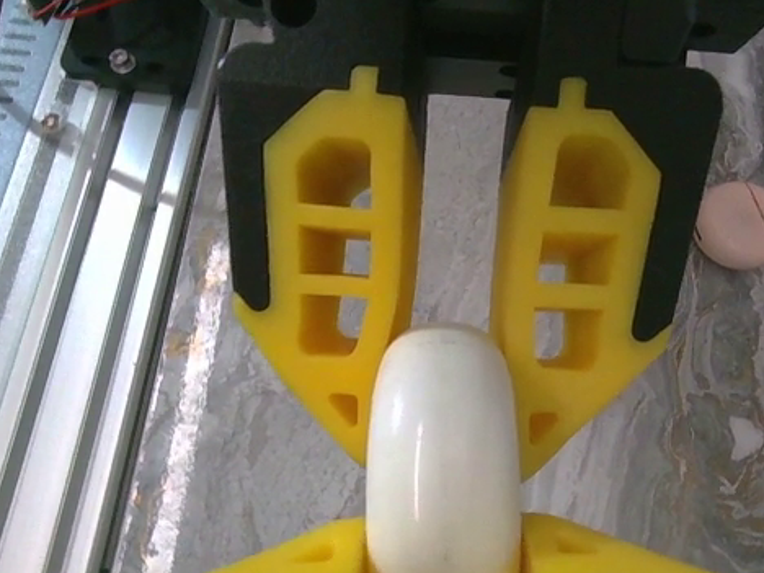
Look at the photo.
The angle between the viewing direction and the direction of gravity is 21°.
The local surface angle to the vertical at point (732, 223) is 86°.
